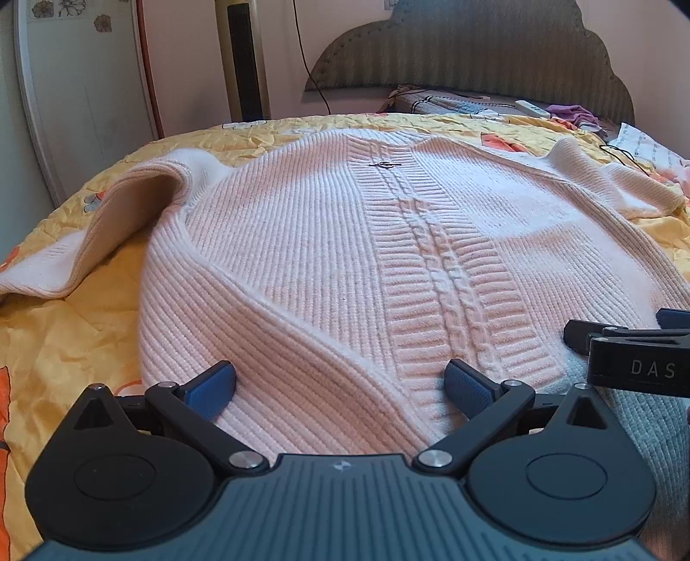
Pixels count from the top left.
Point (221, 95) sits 1203 millimetres from the camera.
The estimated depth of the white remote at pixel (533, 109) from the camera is 915 millimetres.
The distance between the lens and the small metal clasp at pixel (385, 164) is 359 millimetres.
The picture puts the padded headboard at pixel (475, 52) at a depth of 1102 millimetres.
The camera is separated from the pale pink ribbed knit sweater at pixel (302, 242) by 225 millimetres.
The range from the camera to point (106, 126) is 840 millimetres.
